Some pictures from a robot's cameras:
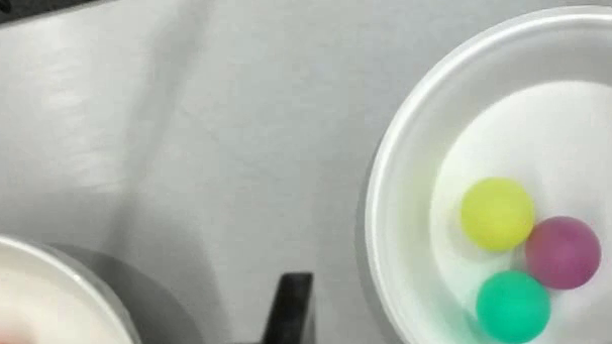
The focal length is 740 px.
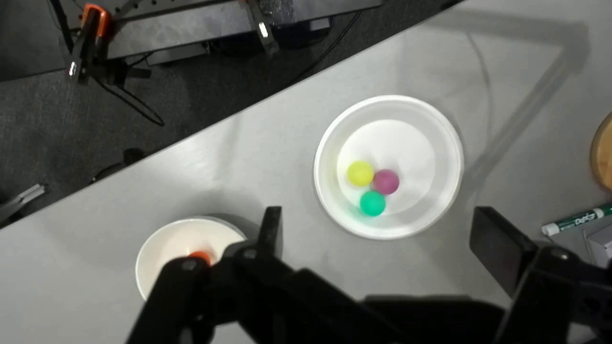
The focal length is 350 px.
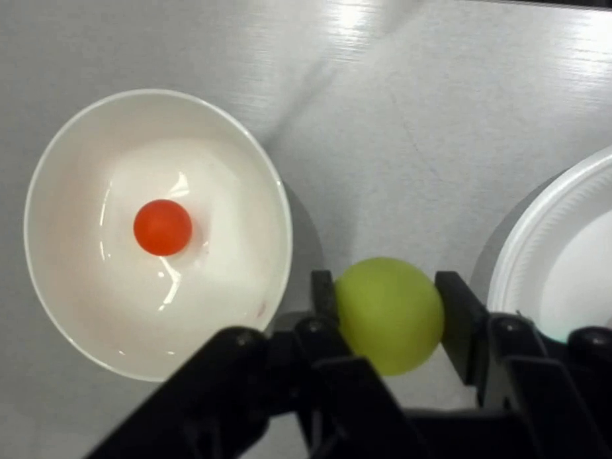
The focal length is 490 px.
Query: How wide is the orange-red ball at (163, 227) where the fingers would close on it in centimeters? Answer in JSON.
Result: {"answer_cm": 3.9}
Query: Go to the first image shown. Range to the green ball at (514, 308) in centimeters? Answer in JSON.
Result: {"answer_cm": 38.4}
